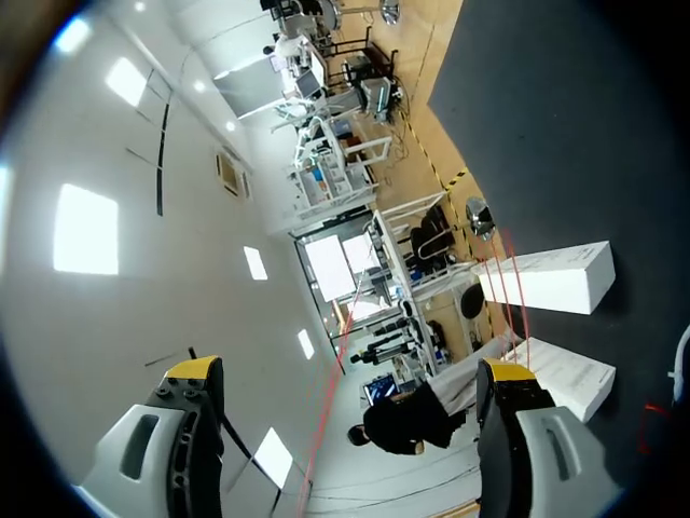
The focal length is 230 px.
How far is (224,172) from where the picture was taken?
3289 mm

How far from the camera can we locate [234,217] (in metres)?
3.33

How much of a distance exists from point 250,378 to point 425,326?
202.4 centimetres

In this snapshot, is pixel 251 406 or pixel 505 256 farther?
pixel 251 406

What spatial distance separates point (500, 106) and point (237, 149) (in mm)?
5192

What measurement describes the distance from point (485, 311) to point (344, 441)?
298.7 cm

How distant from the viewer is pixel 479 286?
0.94 meters

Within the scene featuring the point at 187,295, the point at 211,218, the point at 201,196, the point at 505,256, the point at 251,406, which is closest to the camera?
the point at 505,256

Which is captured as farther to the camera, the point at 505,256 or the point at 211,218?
the point at 211,218

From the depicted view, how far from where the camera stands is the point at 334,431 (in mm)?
3299

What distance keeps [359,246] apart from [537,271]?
6.916ft

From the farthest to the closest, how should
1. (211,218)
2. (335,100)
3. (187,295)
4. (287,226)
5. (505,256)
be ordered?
(287,226) > (211,218) > (335,100) > (187,295) > (505,256)

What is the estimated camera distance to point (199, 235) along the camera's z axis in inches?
87.81

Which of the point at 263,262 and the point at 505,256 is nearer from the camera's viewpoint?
the point at 505,256

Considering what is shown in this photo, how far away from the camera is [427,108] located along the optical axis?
1580 mm

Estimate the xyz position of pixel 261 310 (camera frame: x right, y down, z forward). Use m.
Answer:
(-1.387, 0.717, 3.297)

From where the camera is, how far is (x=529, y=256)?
0.35 metres

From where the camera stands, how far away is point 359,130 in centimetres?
389.7

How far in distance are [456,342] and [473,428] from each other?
142.4 cm

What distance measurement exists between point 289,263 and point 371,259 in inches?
150.89

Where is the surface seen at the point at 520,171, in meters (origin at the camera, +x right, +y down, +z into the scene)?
(0.319, -0.175, 0.312)

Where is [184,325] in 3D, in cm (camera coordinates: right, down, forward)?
(-146.0, 53.9, 156.0)

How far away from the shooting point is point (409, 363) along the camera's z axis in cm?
428.4
